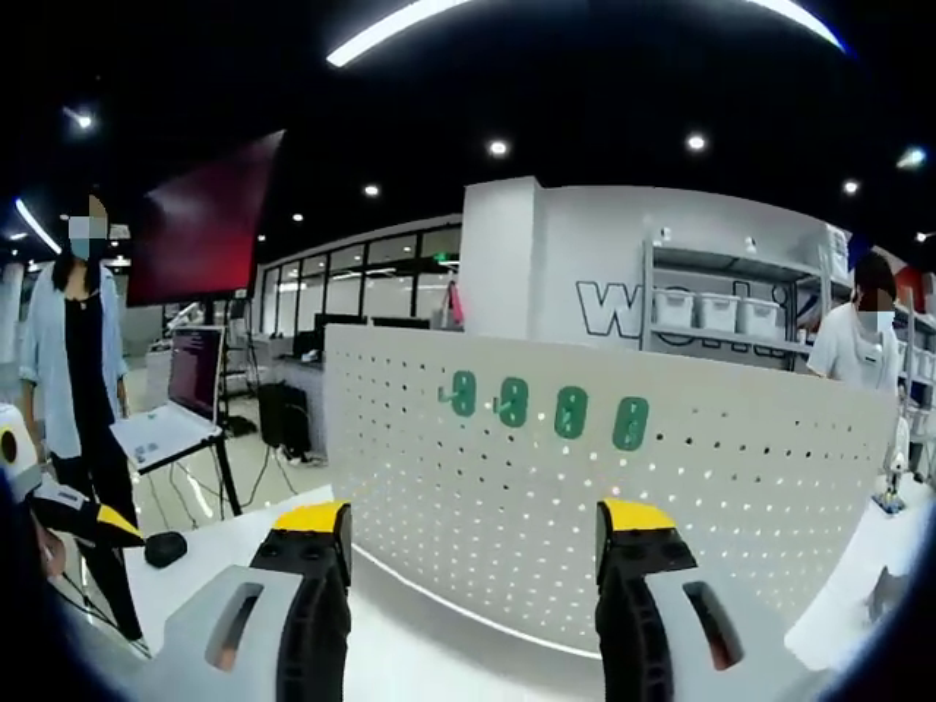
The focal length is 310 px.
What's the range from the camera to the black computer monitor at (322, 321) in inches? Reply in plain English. Roughly 104.9 inches.
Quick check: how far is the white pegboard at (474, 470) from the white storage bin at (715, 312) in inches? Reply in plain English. Close to 80.4 inches.
